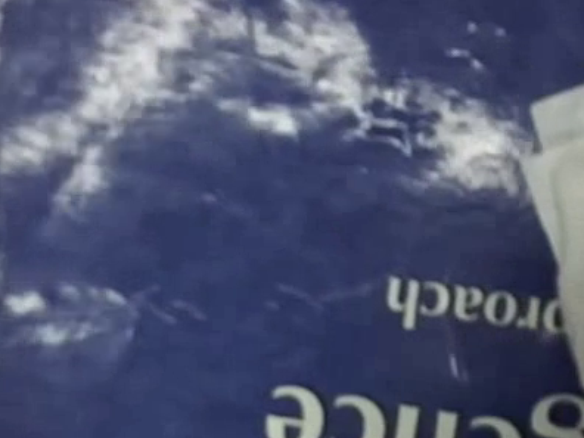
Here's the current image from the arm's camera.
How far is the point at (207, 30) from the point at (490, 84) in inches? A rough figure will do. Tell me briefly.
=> The distance separating the point at (207, 30) and the point at (490, 84) is roughly 2in.
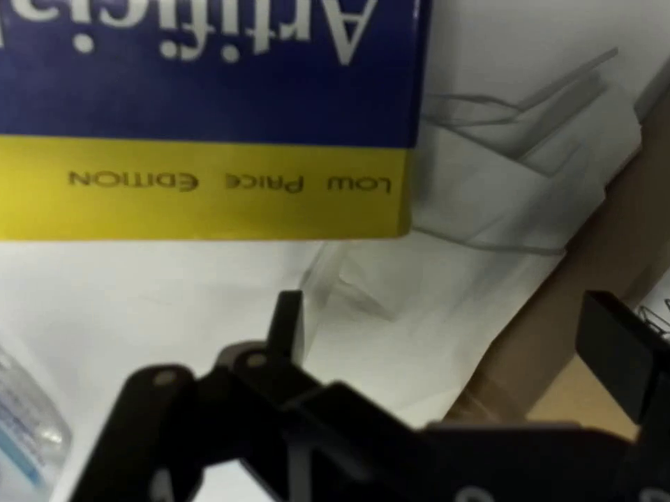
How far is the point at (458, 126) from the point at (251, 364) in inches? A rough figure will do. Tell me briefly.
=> The distance separating the point at (458, 126) and the point at (251, 364) is roughly 4in.
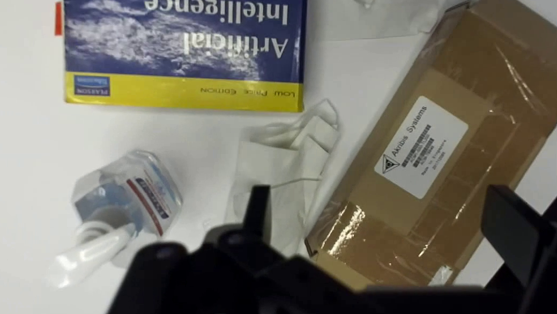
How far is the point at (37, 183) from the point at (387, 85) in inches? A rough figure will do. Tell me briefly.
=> The distance separating the point at (37, 183) and the point at (387, 85) is roughly 13in.
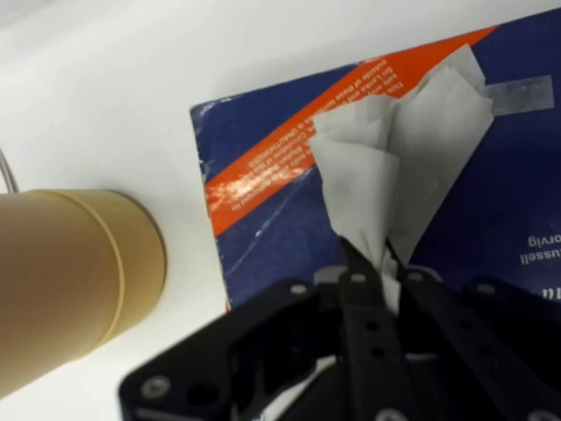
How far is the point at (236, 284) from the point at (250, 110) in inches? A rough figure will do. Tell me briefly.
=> The distance separating the point at (236, 284) and the point at (250, 110) is roughly 3in.
